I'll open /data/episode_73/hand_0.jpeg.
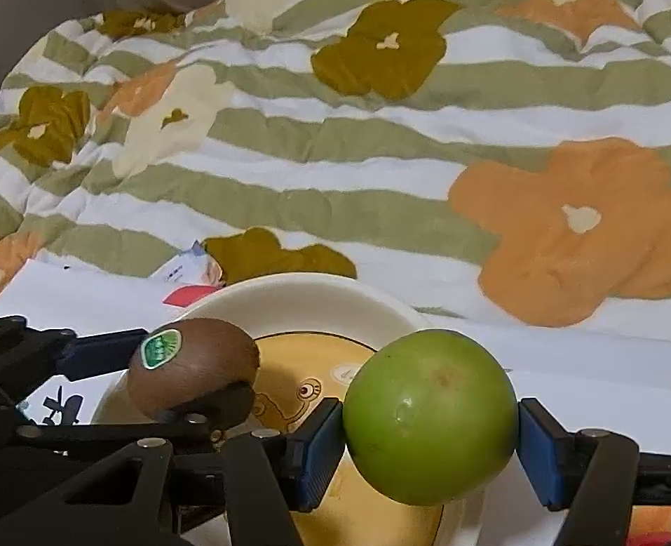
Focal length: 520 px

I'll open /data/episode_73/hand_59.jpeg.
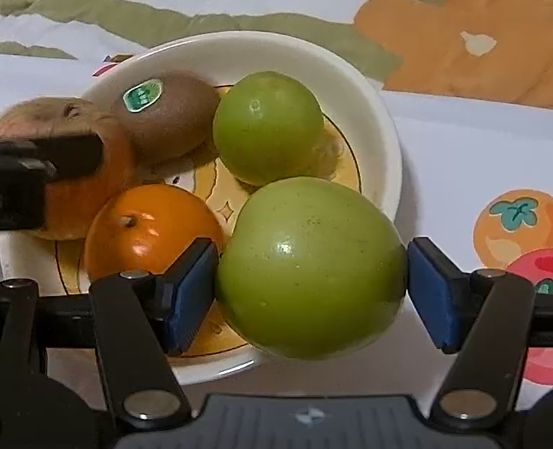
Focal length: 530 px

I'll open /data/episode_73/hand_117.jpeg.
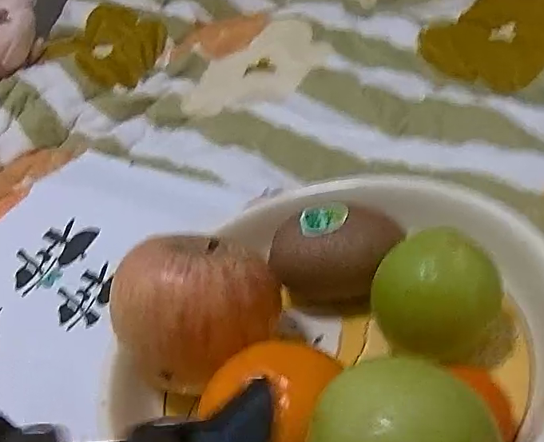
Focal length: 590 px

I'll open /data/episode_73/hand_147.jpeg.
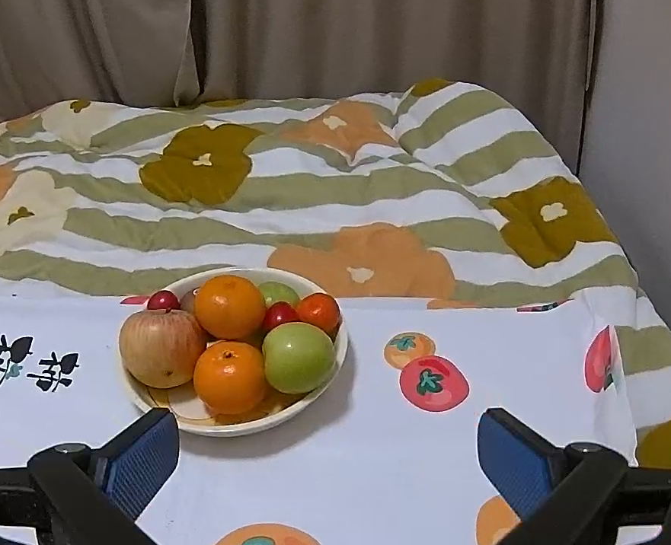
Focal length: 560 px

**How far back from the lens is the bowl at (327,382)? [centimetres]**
Depth: 42.9 centimeters.

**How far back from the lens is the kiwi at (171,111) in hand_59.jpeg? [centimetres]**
26.0 centimeters.

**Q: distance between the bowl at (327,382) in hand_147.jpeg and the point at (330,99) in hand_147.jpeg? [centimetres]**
118.7 centimeters or so.

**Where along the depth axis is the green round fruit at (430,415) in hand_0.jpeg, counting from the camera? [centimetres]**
About 11.8 centimeters.

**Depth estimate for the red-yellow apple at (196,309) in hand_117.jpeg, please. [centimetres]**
Close to 21.5 centimeters.

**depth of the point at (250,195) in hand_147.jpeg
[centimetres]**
I'd estimate 102.0 centimeters.

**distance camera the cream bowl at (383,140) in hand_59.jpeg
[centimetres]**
Somewhere near 23.1 centimeters.

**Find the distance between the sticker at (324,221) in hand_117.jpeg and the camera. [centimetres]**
Its depth is about 26.6 centimeters.

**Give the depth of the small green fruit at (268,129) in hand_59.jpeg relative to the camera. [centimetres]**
Somewhere near 23.5 centimeters.

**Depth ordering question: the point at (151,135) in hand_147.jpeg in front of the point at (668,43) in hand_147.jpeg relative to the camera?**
No

